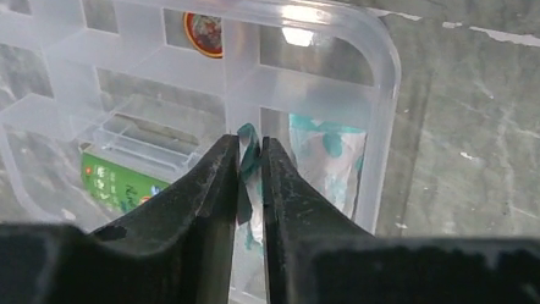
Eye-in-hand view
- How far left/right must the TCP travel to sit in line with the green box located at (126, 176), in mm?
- 71 mm left.
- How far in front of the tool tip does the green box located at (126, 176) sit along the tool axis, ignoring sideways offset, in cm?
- ~3.5 cm.
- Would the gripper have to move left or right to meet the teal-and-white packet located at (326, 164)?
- Right.
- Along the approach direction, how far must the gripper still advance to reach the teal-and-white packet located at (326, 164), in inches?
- ~0.8 in.
